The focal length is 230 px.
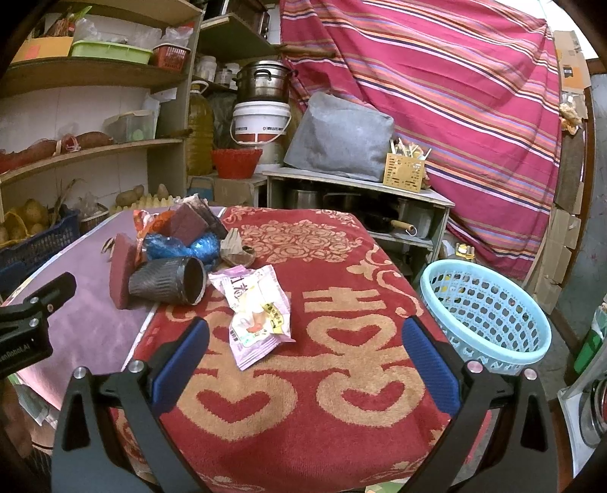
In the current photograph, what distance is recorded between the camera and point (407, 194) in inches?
30.66

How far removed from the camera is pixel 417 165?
76.3 centimetres

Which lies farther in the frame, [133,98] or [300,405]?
[133,98]

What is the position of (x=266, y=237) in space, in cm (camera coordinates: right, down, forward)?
(-7.4, -2.2, 44.4)

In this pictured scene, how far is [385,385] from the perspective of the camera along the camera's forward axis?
0.169m

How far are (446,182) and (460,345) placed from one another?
1086 millimetres

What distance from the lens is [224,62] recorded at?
3.420ft

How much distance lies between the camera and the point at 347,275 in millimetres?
335

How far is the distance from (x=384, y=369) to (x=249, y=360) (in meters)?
0.122

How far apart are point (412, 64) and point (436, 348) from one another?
4.476 ft

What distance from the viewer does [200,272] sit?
0.262 meters

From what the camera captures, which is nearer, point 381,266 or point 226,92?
point 381,266

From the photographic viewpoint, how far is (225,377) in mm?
167

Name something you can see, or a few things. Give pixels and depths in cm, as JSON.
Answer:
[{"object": "pink snack packet", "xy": [258, 311], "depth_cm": 19.4}, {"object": "red patterned cloth", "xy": [323, 398], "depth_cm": 15.7}, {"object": "light blue basket", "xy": [489, 315], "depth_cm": 33.9}, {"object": "low cabinet", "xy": [360, 201], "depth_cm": 111.6}]

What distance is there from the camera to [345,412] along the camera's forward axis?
0.476 feet

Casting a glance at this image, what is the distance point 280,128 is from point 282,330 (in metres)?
1.080

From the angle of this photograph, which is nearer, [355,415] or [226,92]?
[355,415]

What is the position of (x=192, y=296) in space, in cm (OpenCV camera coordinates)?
(-12.7, 5.4, 23.9)
